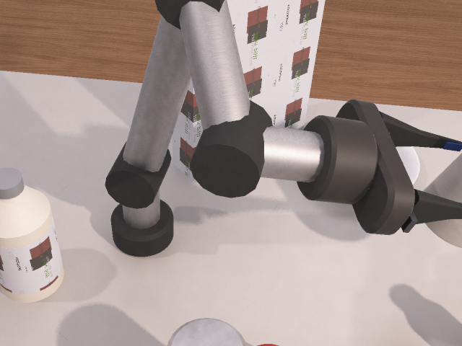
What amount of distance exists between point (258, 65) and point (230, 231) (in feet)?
0.668

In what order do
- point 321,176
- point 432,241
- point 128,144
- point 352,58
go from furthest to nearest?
1. point 352,58
2. point 432,241
3. point 128,144
4. point 321,176

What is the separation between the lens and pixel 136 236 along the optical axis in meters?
0.702

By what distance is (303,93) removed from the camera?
0.861 metres

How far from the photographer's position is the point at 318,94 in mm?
2413

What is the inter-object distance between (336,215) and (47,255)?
0.351m

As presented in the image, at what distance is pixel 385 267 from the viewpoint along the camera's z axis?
732mm

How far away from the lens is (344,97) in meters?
2.408

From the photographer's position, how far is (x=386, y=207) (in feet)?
1.606

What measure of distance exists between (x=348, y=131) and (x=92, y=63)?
212.7cm

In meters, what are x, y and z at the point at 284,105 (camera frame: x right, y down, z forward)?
(0.071, -0.091, 0.848)

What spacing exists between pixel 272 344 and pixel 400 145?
222 millimetres

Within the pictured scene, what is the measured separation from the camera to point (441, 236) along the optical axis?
1.950 feet

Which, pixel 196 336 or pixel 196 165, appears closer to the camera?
pixel 196 165

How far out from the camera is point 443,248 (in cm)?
75.8

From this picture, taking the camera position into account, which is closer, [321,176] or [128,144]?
[321,176]

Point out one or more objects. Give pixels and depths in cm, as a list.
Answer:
- bottle (27, 241): 61.2 cm

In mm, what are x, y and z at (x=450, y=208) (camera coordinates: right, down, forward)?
(182, 30, 525)
